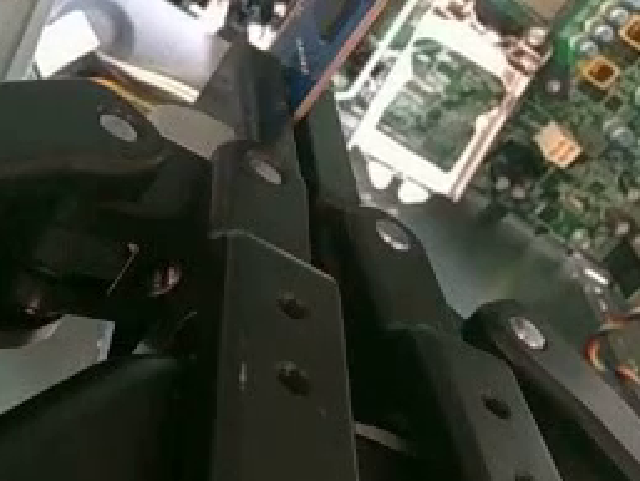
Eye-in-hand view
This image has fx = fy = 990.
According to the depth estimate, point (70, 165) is 10 cm from the camera.
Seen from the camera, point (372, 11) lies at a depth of 14 cm.
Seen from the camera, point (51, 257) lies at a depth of 11 cm.
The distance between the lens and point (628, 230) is 39 cm.
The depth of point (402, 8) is 33 cm.
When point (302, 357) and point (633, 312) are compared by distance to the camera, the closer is point (302, 357).
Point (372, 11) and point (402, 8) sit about 20 cm from each other.
